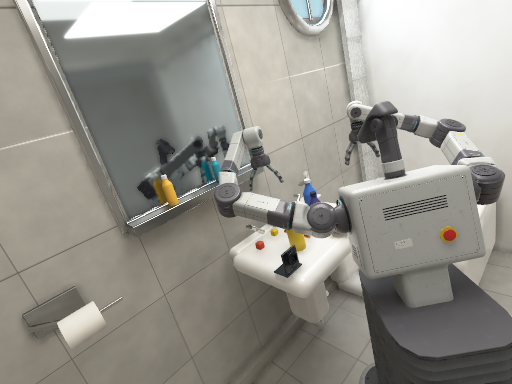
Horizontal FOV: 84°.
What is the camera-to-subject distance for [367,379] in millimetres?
1272

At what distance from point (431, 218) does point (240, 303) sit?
117.1cm

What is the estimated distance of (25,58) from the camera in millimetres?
937

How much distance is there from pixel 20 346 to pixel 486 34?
2.767 meters

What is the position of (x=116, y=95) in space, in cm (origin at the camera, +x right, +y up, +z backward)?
(-55.3, 38.2, -112.5)

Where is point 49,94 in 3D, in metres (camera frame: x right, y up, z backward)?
(-0.718, 0.339, -0.986)

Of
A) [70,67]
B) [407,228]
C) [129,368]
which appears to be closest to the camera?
[407,228]

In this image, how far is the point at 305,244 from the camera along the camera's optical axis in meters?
1.311

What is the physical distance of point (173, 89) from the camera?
4.204 feet

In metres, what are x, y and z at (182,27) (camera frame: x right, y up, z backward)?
(-0.334, 0.747, -1.290)

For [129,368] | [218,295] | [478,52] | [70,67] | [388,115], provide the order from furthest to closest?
[478,52] → [218,295] → [129,368] → [70,67] → [388,115]

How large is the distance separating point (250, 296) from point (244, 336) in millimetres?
237

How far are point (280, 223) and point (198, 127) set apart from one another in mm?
690

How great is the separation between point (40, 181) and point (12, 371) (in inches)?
25.83

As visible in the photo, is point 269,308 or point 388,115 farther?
point 269,308

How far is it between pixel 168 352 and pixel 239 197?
90.0cm

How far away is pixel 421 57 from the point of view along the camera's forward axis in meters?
1.999

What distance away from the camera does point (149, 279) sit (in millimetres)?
1273

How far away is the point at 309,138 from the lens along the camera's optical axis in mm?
1971

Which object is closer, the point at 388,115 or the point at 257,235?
the point at 388,115

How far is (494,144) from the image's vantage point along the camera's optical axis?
1907mm

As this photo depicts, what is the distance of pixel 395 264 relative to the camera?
2.747ft

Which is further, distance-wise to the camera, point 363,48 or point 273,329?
point 363,48
